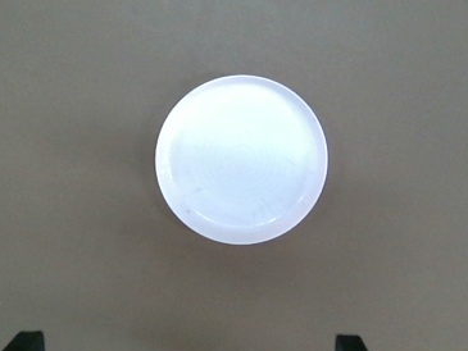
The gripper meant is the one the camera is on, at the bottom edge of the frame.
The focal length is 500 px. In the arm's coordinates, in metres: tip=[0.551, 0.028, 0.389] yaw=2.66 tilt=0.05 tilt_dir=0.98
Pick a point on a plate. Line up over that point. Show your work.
Plate: pixel (241, 159)
Going straight down, the gripper lands at: (216, 162)
Gap right in the picture ≈ 0.028 m
Gap up in the picture ≈ 0.002 m
Picture right, in the arm's axes = (cos(yaw), sin(yaw)) = (cos(2.66), sin(2.66)) = (-0.886, 0.463)
Picture up, in the arm's axes = (-sin(yaw), cos(yaw)) = (-0.463, -0.886)
Move = gap right * picture right + gap up * picture up = 0.028 * (-0.886, 0.463) + 0.002 * (-0.463, -0.886) = (-0.026, 0.011) m
Target = tip + move = (0.551, 0.028) + (-0.026, 0.011) = (0.525, 0.039) m
Distance to move = sqrt((-0.026)^2 + 0.011^2) = 0.028 m
Already lined up (within 0.02 m)? 0.028 >= 0.02, so no
